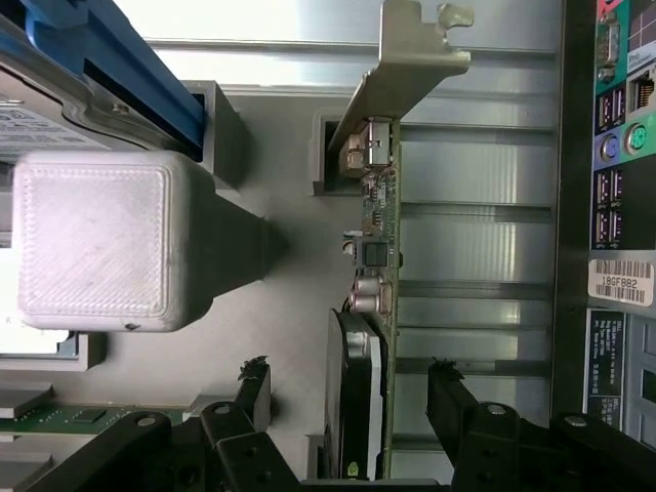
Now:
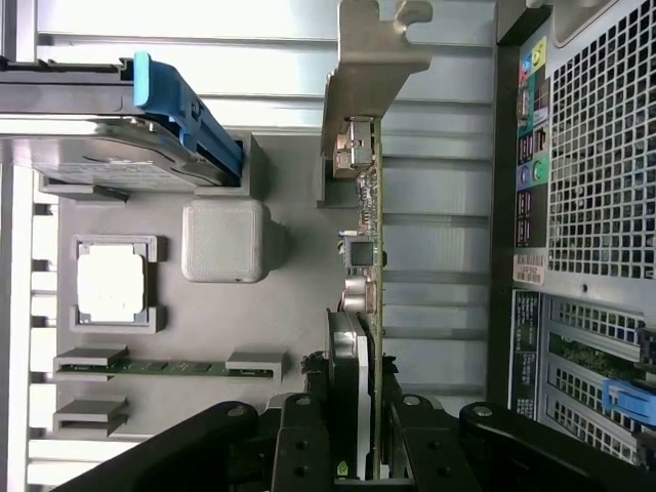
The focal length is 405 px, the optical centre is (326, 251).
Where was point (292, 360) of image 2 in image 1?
[282, 402]
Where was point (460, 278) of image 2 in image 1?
[510, 291]
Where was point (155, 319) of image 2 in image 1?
[87, 350]
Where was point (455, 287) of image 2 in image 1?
[502, 304]
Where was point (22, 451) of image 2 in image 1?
out of view
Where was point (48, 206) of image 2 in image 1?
out of view
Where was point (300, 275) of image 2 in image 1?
[291, 287]
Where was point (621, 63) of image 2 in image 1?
out of view
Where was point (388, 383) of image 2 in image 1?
on the gripper
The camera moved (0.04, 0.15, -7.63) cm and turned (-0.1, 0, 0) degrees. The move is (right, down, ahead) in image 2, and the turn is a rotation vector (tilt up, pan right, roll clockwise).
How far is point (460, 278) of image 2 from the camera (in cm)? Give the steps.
In image 1: (510, 291)
Lens distortion: small
With the camera's turn undone = (510, 291) rotated by (0.1, 0, 0) degrees = (510, 290)
Disparity in x = 510 - 460 = 50 px
Pixels from centre = 510 - 326 = 184 px
Depth = (focal length * move right - pixels from centre * move ahead) / disparity = (405 * 0.04 - 184 * (-7.63)) / 50 = (16.2 - (-1403.92)) / 50 = 1420.12 / 50 = 28.4 cm
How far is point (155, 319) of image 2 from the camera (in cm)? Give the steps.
In image 1: (87, 350)
Lens distortion: small
With the camera's turn undone = (87, 350) rotated by (0.1, 0, 0) degrees = (87, 349)
Disparity in x = 87 - 155 = -68 px
Pixels from centre = 87 - 326 = -239 px
Depth = (focal length * move right - pixels from centre * move ahead) / disparity = (405 * 0.04 - (-239) * (-7.63)) / (-68) = (16.2 - 1823.57) / (-68) = -1807.37 / (-68) = 26.6 cm
